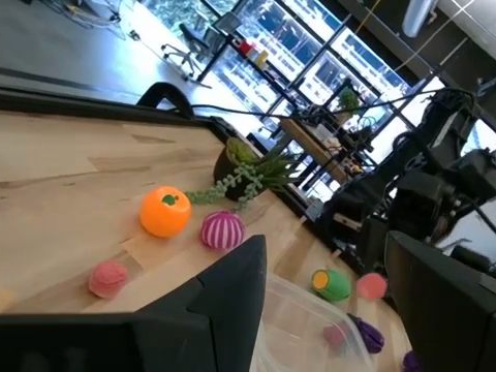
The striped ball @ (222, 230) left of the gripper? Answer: yes
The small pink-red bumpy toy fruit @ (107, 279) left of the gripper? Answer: yes
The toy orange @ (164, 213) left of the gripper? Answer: yes
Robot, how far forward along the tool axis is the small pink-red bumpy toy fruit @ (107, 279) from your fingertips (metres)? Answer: For the fingertips to be even with the small pink-red bumpy toy fruit @ (107, 279), the arm must advance 0.124 metres.
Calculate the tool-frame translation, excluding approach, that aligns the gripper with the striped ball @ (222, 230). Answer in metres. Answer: In the gripper frame, pointing the fingers straight at the striped ball @ (222, 230) calls for a shift of 0.097 metres left and 0.132 metres down.
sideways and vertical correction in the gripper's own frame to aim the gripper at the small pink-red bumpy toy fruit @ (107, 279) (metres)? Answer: To center the small pink-red bumpy toy fruit @ (107, 279) on the tool axis, the gripper moves 0.156 metres left and 0.100 metres down.
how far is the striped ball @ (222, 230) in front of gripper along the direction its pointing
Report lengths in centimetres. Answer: Depth-wise, along the approach, the striped ball @ (222, 230) lies in front of the fingers by 27.1 centimetres.
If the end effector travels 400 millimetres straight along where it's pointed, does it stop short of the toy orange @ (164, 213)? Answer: no
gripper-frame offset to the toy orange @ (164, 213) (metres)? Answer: In the end effector's own frame, reaching the toy orange @ (164, 213) takes a move of 0.144 metres left, 0.086 metres down and 0.221 metres forward.
